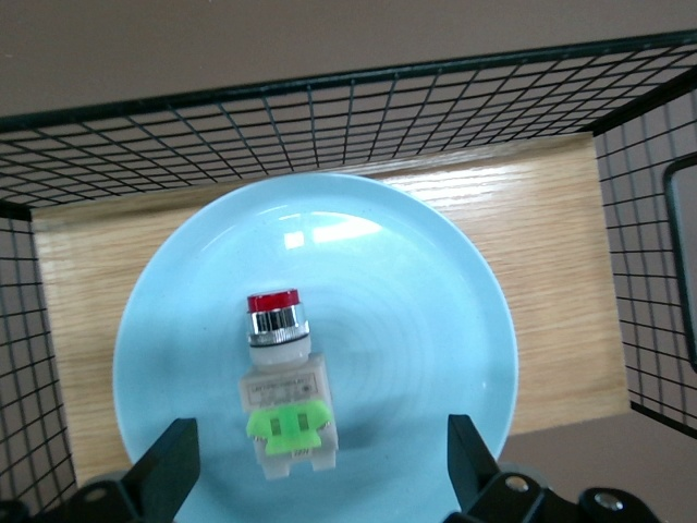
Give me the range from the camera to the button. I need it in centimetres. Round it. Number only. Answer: 19
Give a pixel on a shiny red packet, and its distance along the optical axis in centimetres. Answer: no shiny red packet visible
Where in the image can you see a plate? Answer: (414, 316)
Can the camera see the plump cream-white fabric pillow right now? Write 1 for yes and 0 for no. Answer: 0
